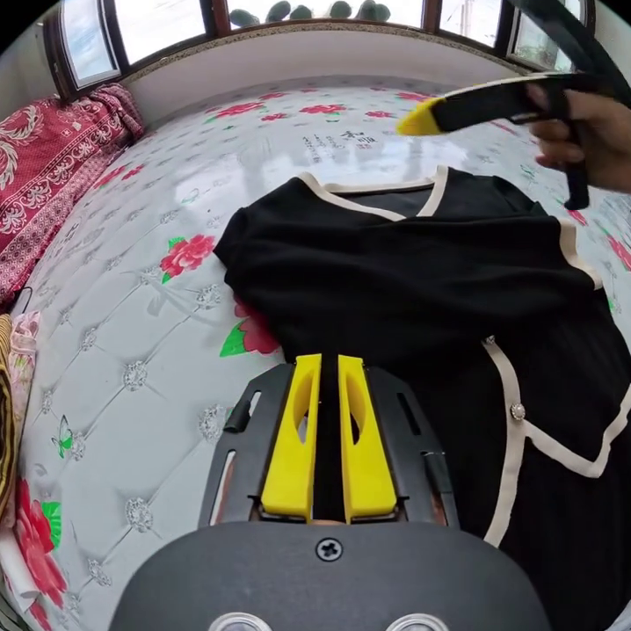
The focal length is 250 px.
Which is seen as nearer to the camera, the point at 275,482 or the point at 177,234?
the point at 275,482

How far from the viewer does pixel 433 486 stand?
0.056 m

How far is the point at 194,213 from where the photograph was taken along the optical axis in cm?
36.0

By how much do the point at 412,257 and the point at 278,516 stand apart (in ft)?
0.815

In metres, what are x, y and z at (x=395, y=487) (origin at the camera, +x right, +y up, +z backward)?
(0.022, -0.049, -0.057)

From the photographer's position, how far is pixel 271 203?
0.306 m

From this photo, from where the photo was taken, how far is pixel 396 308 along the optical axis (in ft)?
0.665

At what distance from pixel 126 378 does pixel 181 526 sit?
158 millimetres

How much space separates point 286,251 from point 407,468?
0.218m

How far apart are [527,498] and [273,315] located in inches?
10.66

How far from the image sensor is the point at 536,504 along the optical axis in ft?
0.349

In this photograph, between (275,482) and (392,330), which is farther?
(392,330)

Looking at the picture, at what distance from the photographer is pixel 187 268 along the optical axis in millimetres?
288

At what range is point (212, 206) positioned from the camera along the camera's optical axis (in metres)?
0.361

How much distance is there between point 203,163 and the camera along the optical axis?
484 millimetres

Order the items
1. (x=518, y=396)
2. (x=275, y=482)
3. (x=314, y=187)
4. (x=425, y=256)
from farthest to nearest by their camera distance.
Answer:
(x=314, y=187) > (x=425, y=256) > (x=518, y=396) > (x=275, y=482)

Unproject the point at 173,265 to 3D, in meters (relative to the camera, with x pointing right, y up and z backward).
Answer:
(-0.184, 0.070, -0.295)

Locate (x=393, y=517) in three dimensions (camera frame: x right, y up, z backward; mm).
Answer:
(21, -55, -51)

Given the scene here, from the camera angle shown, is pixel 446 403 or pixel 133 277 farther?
pixel 133 277

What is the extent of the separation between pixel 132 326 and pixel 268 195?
0.235 m

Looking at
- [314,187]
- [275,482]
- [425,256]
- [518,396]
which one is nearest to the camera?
[275,482]

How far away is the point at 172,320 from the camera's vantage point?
24.6 cm

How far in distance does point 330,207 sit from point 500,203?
26.8 centimetres
